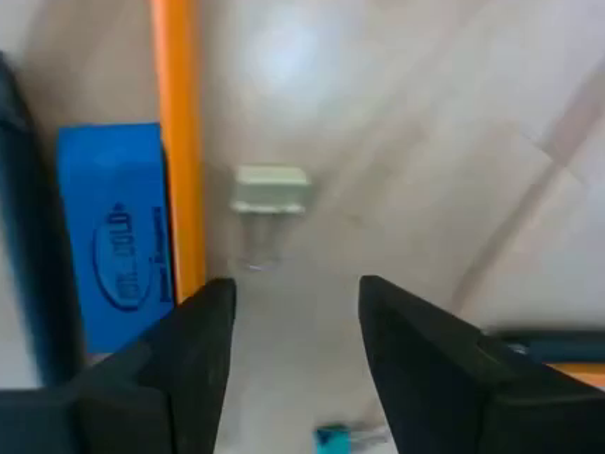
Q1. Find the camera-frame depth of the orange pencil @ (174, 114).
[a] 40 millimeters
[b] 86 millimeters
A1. [b] 86 millimeters

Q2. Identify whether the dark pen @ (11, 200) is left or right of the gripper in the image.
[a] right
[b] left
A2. [b] left

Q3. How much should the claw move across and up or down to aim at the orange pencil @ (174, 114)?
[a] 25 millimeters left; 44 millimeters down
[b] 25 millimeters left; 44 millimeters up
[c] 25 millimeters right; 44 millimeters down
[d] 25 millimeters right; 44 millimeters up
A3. [b] 25 millimeters left; 44 millimeters up

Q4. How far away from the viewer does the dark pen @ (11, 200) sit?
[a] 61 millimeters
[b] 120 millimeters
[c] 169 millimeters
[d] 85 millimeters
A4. [d] 85 millimeters

